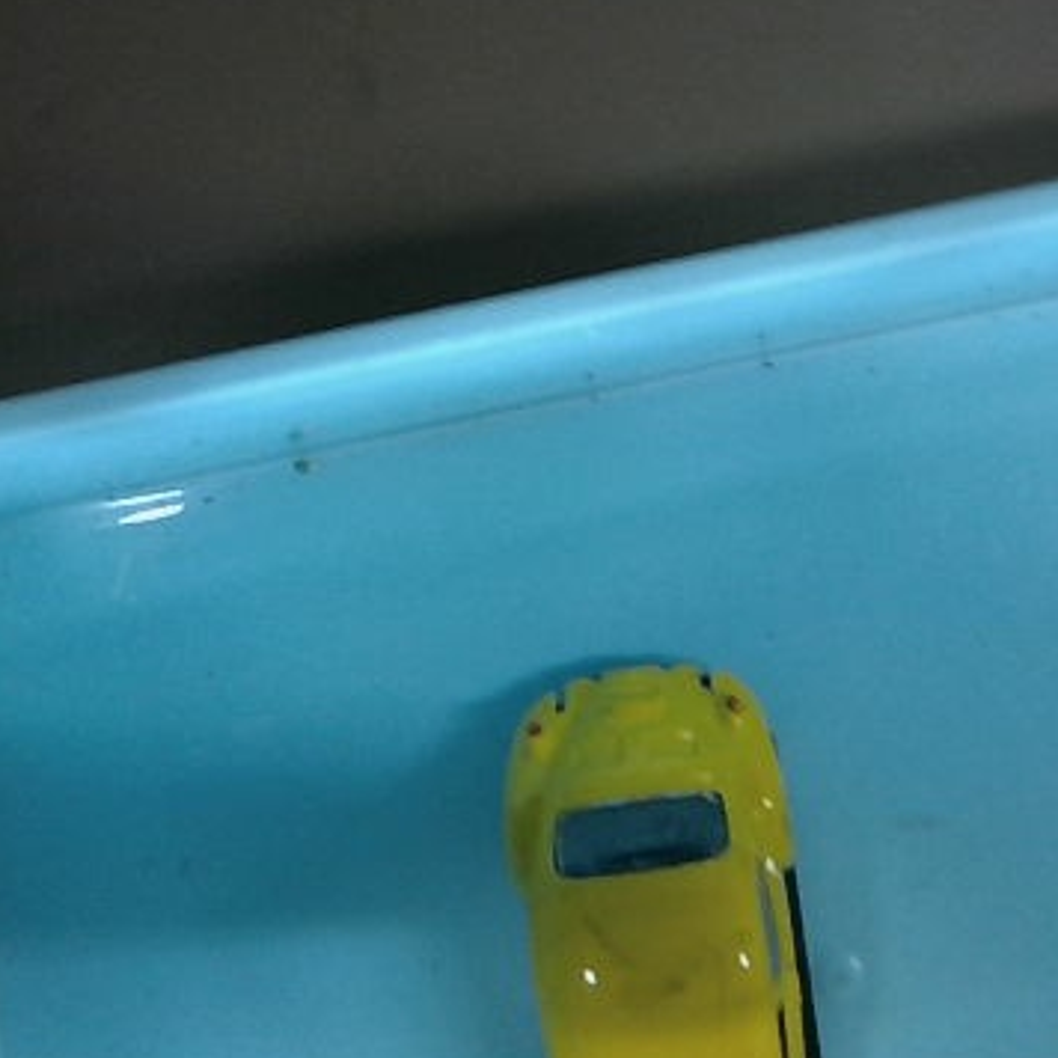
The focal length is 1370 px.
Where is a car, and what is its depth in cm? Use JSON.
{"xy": [646, 803], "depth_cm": 21.3}
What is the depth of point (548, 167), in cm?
24.8
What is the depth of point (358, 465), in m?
0.248
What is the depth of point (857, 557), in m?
0.248
